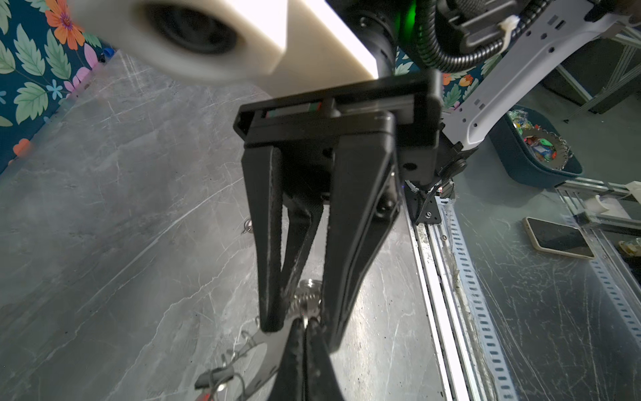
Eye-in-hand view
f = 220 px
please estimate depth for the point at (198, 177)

42.6 cm or so.

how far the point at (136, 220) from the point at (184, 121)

Roughly 22.4 cm.

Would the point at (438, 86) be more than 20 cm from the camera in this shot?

No

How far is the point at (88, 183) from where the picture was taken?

Close to 37.8 cm.

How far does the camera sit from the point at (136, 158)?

Somewhere near 41.8 cm.

